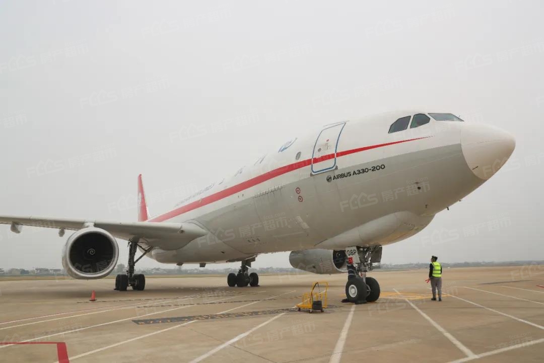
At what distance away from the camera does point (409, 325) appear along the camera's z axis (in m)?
6.56

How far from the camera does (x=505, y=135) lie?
7.93 m

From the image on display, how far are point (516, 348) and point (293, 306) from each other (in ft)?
18.9

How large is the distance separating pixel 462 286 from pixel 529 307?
10563mm

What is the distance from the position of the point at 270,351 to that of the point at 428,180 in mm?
5326

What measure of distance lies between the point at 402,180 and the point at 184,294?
9.92 m

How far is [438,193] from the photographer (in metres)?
8.47

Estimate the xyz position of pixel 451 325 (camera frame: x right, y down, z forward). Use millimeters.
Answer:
(2883, 2316, 6504)

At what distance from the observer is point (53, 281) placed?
1725 inches

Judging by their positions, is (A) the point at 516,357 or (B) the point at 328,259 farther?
(B) the point at 328,259

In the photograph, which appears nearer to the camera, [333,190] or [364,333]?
[364,333]

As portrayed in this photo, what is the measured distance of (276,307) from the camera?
9641 millimetres

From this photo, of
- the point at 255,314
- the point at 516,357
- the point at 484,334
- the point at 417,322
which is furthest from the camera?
the point at 255,314

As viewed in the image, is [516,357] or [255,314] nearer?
[516,357]

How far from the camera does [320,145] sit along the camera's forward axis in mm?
10219

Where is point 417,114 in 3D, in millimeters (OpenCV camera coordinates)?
(3218, -1489, 8945)

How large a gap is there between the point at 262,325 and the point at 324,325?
1.03 meters

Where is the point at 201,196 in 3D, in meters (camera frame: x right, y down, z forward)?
(-2.89, 0.63, 16.47)

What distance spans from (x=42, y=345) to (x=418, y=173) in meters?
7.19

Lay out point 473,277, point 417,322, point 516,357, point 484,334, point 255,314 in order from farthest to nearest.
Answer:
point 473,277
point 255,314
point 417,322
point 484,334
point 516,357

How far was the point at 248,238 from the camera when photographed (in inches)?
530

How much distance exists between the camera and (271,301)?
37.7 feet

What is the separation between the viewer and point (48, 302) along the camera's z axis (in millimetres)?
12156
